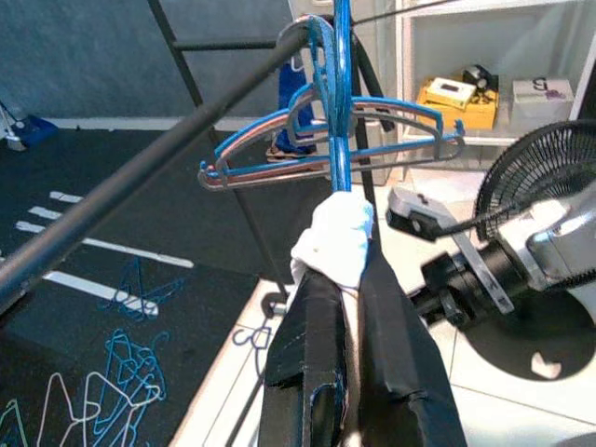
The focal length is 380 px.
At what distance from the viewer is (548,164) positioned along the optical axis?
67.3 centimetres

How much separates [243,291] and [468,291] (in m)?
0.971

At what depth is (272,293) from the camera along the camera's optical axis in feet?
3.523

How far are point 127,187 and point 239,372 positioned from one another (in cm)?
93.0

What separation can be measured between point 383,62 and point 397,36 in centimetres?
8.8

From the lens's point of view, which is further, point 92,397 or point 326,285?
point 92,397

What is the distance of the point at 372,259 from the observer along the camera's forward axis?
0.087 meters

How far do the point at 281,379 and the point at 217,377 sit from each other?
1072 millimetres

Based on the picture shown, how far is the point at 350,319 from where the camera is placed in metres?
0.078

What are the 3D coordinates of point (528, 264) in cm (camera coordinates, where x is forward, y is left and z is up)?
(31.7, -19.0, -3.4)

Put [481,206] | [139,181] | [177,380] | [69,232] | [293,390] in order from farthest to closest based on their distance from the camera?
[177,380]
[481,206]
[139,181]
[69,232]
[293,390]

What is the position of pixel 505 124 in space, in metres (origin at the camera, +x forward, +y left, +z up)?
(1.291, -0.695, 0.338)

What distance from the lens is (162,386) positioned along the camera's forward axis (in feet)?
3.399

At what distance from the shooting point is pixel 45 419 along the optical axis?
3.372 ft

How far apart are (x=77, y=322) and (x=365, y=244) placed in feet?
4.660

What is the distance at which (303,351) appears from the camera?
0.067 m

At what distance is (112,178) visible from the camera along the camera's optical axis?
21.3cm

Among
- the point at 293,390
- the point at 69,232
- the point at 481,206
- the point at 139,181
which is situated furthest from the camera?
the point at 481,206

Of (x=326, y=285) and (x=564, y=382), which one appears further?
(x=564, y=382)

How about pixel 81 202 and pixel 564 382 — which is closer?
pixel 81 202

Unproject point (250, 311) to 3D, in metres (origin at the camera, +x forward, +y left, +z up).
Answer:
(1.169, 0.160, -0.273)

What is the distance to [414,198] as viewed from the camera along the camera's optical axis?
1.079 feet

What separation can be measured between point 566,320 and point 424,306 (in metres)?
0.864
